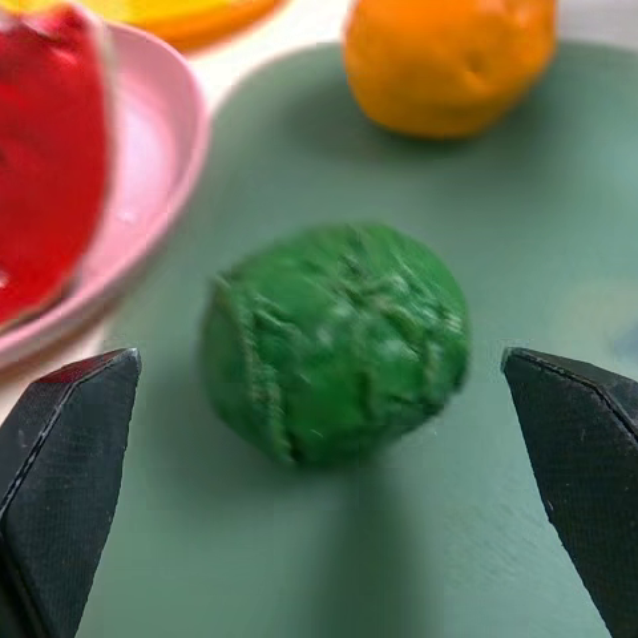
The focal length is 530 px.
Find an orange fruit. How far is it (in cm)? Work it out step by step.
Position in the image: (437, 69)
Endpoints: (346, 69), (544, 69)
Apparent span = 544 - 346 = 198 px
True span ≈ 6.5 cm
Distance from the camera = focal length * true span / apparent span = 530 * 6.5 / 198 = 17.4 cm
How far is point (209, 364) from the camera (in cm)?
10.8
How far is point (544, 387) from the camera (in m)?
0.09
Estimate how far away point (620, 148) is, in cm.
18.7
